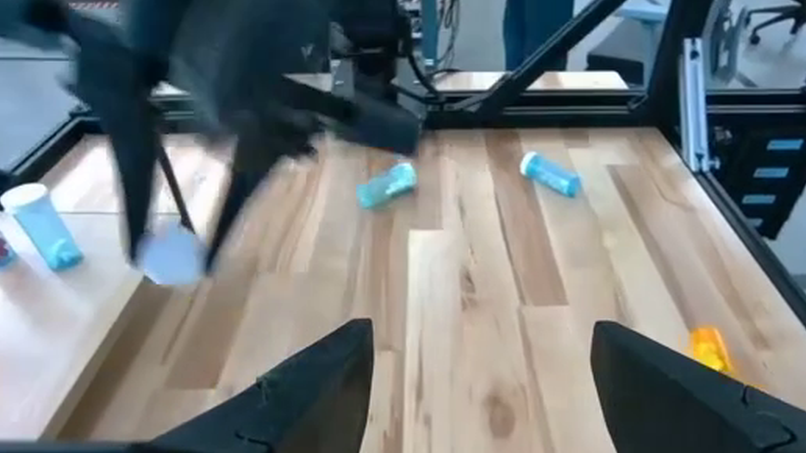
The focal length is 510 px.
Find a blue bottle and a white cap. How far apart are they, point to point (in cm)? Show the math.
Blue bottle: pixel (539, 169), depth ≈ 54.1 cm
White cap: pixel (25, 196), depth ≈ 34.4 cm
Offset in the image plane ≈ 39.2 cm
Depth offset = 54.1 - 34.4 = 19.7 cm
Straight-line distance = √(offset in the image plane² + depth offset²) = √(39.2² + 19.7²) = 43.9 cm
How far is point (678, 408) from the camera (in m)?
0.076
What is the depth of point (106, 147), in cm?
59.8
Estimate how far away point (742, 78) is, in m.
2.830
